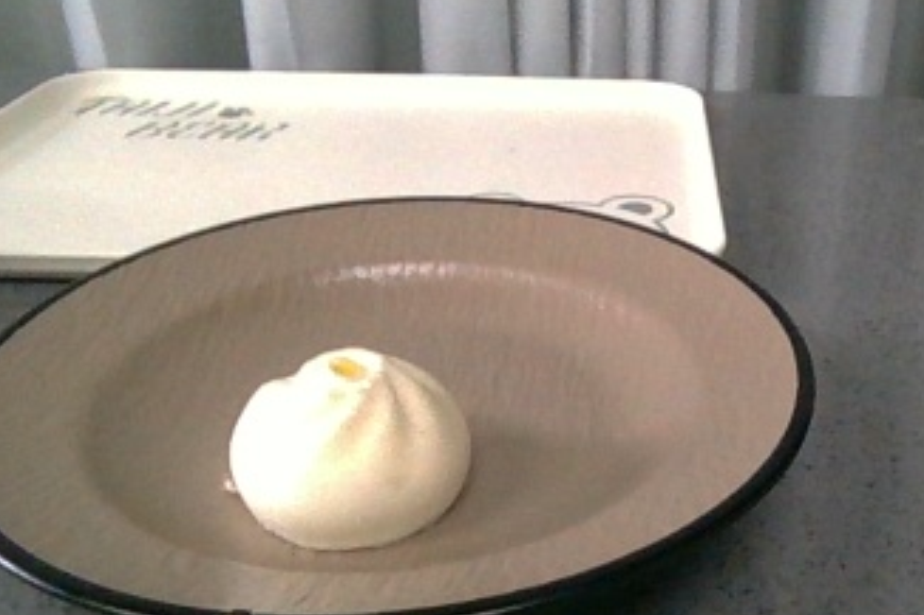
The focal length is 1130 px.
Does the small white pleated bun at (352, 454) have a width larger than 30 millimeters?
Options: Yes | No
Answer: Yes
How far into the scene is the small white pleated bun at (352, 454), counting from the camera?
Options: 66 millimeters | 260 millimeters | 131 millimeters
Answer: 260 millimeters
